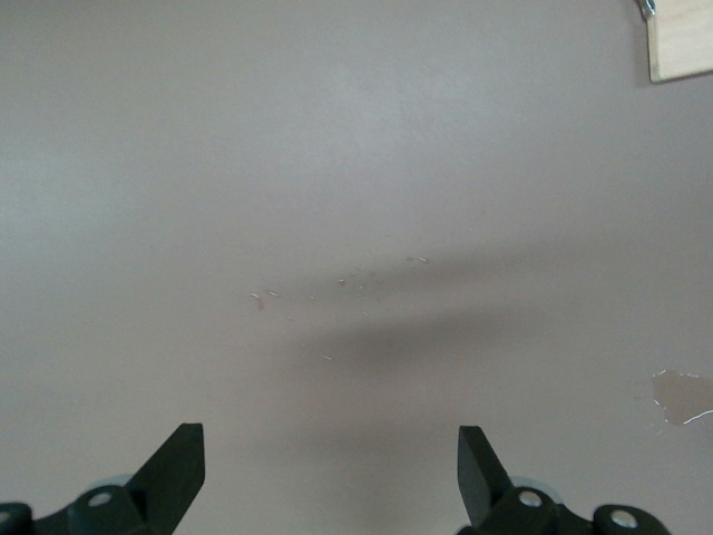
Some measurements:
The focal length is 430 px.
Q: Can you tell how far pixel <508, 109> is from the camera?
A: 449 mm
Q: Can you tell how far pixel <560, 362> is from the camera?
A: 500 mm
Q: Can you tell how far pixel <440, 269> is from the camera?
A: 491 mm
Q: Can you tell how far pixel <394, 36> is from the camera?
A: 445 mm
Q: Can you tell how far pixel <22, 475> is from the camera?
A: 609 mm
